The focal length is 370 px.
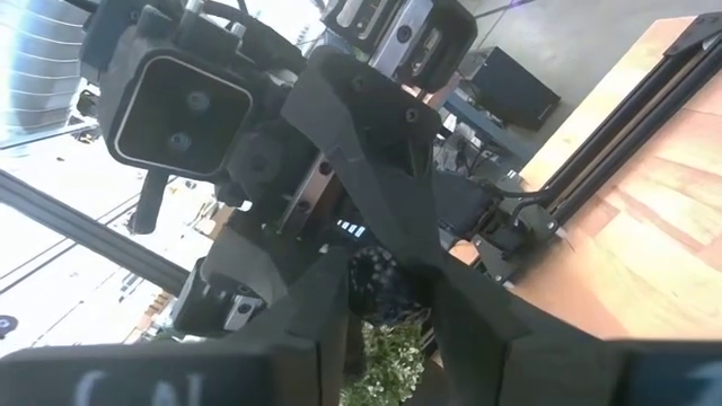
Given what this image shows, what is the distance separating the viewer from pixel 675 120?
44.7 centimetres

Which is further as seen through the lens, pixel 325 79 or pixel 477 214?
pixel 477 214

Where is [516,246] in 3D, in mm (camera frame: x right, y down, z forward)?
(230, 69, 534)

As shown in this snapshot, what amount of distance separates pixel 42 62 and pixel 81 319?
7.411 feet

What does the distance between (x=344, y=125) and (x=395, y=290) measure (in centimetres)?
5.3

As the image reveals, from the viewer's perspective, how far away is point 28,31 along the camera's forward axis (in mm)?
2123

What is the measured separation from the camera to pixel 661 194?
408mm

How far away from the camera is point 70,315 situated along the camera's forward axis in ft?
10.693

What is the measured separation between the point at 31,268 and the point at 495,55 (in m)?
4.101

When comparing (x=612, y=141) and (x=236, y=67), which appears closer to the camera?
(x=236, y=67)

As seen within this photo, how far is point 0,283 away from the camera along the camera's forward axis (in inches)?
117.61

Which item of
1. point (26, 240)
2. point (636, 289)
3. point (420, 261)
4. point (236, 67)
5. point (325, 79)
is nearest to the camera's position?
point (420, 261)

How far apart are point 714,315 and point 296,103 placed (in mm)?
395

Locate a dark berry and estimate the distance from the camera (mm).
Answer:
(381, 281), 100 mm

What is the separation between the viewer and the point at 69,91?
259.8 centimetres

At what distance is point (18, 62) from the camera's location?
7.138 ft

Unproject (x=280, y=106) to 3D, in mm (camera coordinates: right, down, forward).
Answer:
(-34, -40, 157)

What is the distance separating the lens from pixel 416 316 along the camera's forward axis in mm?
103
